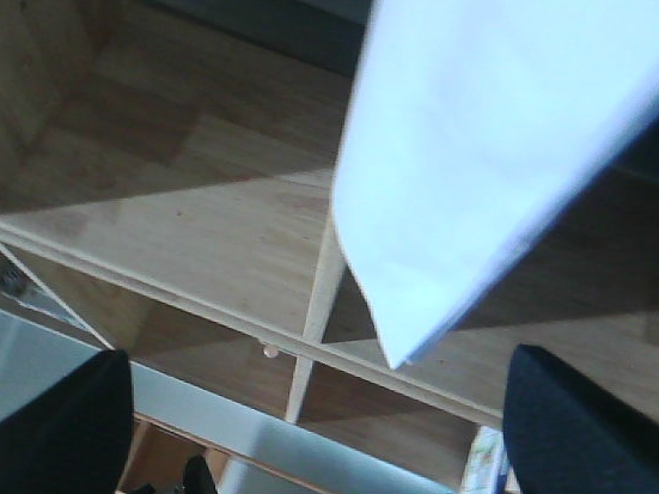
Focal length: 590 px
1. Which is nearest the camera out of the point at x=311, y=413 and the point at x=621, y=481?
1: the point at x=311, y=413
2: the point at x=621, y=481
2
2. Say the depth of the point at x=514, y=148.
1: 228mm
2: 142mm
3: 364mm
2
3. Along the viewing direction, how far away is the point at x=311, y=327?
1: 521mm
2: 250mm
1
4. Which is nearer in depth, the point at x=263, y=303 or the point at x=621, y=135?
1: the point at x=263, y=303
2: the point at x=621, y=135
2
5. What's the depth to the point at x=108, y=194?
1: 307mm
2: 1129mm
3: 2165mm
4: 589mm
4
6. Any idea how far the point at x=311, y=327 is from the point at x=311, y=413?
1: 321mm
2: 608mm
2
